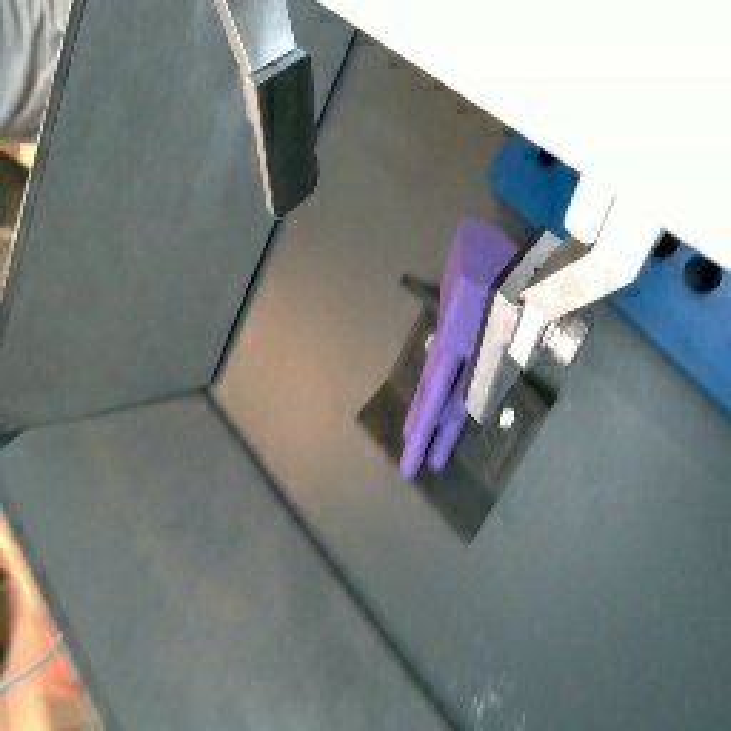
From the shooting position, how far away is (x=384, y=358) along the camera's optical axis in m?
0.408

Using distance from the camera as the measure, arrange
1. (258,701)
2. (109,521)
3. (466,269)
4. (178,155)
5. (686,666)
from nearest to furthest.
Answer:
1. (466,269)
2. (686,666)
3. (258,701)
4. (178,155)
5. (109,521)

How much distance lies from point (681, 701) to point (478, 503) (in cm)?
16.6

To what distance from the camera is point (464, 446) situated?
14.51 inches

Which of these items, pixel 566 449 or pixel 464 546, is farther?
pixel 464 546

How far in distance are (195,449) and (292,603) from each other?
0.165 metres

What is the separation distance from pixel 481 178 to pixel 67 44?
35.8 cm

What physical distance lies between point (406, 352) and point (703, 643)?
0.855ft

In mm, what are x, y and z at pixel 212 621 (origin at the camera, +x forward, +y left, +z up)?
(410, 134, -178)

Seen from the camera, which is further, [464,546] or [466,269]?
[464,546]

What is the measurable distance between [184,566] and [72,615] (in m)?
0.103

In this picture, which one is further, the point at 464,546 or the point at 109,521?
the point at 109,521

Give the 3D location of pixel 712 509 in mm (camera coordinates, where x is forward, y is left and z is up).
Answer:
(298, -239, -73)

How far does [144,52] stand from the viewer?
384 mm

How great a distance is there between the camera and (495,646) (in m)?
0.368

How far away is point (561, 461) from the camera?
0.341 metres

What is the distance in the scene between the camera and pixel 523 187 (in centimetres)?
30.1

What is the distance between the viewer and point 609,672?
0.329m

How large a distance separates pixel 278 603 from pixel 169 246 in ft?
0.928

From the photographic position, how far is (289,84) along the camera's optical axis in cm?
13.8

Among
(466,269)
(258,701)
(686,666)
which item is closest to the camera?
(466,269)

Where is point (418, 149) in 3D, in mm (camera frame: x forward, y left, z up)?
(386, -53, 140)

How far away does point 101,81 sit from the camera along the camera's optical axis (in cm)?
38.7
